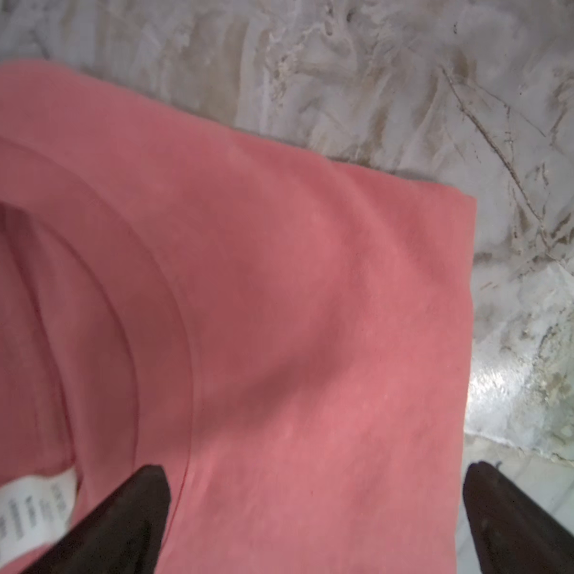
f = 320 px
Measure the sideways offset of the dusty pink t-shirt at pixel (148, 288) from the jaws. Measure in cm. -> 6.7 centimeters to the left
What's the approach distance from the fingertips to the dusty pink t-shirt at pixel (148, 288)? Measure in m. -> 0.050 meters
